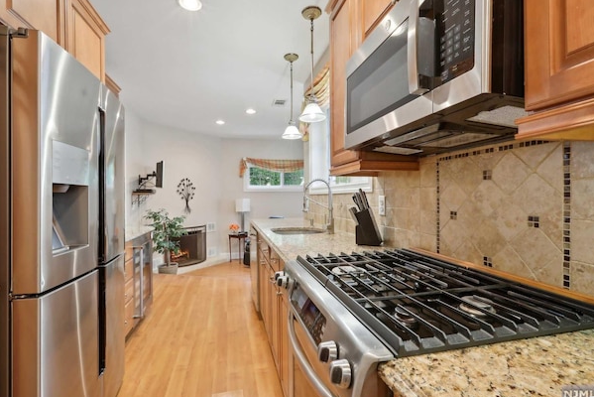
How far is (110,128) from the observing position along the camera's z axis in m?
1.54

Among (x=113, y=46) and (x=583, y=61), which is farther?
(x=113, y=46)

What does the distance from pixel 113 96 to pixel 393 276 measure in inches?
66.4

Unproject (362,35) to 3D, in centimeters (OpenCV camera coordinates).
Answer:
(29, -73, 130)

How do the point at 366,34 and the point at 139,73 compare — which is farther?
the point at 139,73

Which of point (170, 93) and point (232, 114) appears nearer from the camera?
point (170, 93)

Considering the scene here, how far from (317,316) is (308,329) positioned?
0.07 metres

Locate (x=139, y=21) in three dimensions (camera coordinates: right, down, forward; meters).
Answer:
(-1.21, -1.35, 2.17)

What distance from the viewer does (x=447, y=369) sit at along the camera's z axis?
0.50 m

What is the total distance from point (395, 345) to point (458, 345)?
0.40 ft

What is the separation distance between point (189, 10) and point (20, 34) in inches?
52.1

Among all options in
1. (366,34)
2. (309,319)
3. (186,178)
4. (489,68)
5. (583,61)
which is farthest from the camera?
(186,178)

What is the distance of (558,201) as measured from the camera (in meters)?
0.85

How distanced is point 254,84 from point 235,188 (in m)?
3.32

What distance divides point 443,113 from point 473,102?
0.09 meters

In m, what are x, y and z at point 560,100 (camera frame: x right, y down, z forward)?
(0.49, -0.18, 0.55)

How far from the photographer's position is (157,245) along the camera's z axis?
467cm

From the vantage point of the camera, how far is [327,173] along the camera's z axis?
3145 millimetres

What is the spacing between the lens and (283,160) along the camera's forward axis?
6.75m

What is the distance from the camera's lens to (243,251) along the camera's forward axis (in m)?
6.36

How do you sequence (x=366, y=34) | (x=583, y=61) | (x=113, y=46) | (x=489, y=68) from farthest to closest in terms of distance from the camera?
(x=113, y=46), (x=366, y=34), (x=489, y=68), (x=583, y=61)

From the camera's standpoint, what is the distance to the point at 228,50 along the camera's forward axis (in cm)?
264

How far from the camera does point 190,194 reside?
18.7 ft
